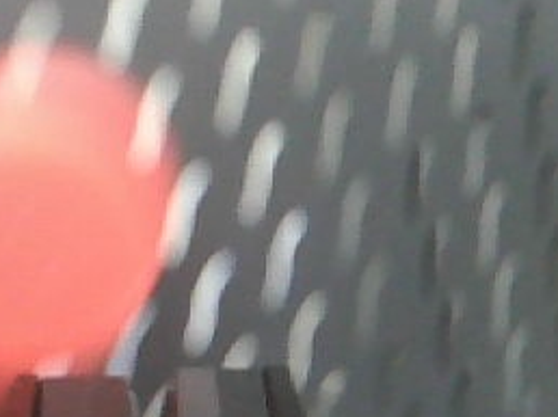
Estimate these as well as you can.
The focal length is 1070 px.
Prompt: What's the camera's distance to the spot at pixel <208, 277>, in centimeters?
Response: 18.1

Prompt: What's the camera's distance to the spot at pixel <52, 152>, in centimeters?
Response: 14.1

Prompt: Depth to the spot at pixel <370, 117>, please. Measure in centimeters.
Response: 19.8

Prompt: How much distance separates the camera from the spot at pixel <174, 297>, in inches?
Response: 7.0

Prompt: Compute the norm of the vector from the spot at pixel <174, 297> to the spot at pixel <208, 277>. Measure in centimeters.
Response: 0.7

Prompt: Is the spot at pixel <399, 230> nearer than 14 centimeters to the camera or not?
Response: No

